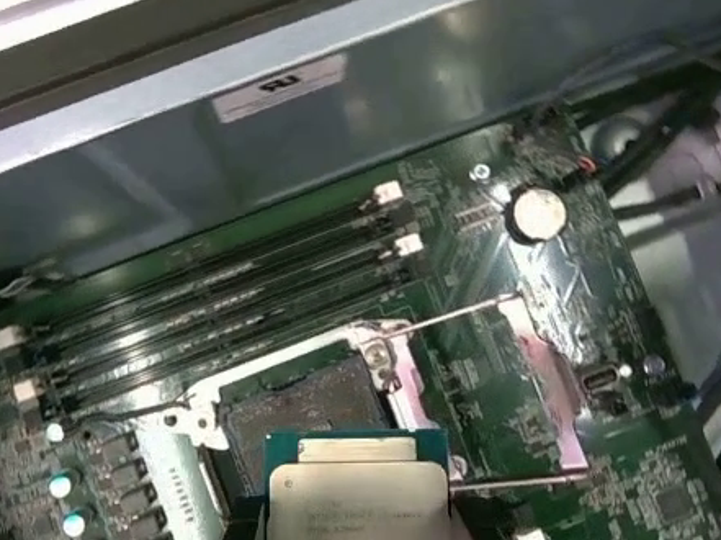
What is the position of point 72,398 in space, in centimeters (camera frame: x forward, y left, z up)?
(23.7, 10.9, -4.8)

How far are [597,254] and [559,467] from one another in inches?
3.30

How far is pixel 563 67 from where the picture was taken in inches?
8.91

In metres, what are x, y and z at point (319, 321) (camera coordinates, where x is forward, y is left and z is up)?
(0.249, 0.016, -0.020)

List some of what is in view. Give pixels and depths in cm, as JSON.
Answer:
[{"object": "cpu cover", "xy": [541, 367], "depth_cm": 25.2}]

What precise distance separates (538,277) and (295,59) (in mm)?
177

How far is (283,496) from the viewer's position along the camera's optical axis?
0.504 ft

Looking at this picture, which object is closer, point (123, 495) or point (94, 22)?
point (94, 22)

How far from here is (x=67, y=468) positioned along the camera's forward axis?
0.237m

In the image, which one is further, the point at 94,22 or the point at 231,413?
the point at 231,413

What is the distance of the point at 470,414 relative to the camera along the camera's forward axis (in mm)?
252

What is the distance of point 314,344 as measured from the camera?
247 millimetres

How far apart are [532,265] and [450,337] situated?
0.043 metres

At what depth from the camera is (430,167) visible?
259 millimetres

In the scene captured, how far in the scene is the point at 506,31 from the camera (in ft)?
0.547

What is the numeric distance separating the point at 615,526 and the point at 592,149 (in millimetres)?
152

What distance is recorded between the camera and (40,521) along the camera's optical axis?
235 millimetres

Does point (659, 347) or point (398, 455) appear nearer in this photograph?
point (398, 455)
